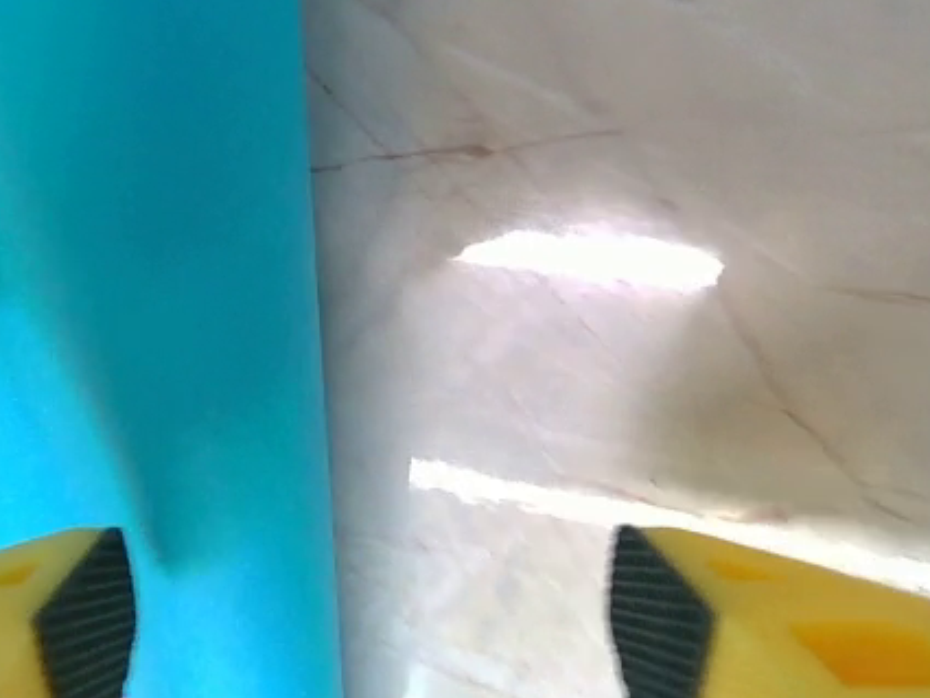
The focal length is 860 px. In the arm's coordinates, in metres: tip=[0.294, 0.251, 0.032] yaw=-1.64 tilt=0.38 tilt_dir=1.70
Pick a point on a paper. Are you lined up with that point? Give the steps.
Paper: pixel (62, 47)
Where the gripper would land: (432, 438)
Gap right in the picture ≈ -0.041 m
Gap up in the picture ≈ 0.049 m
Picture right, in the arm's axes = (cos(yaw), sin(yaw)) = (cos(-1.64), sin(-1.64)) = (-0.069, -0.998)
Picture up, in the arm's axes = (-sin(yaw), cos(yaw)) = (0.998, -0.069)
Move = gap right · picture right + gap up · picture up = -0.041 · (-0.069, -0.998) + 0.049 · (0.998, -0.069) = (0.052, 0.038) m
Goal = tip + move = (0.294, 0.251) + (0.052, 0.038) = (0.346, 0.289) m
Distance to move = √(0.052² + 0.038²) = 0.064 m
Lined up (within 0.02 m)? 0.064 ≥ 0.02, so no
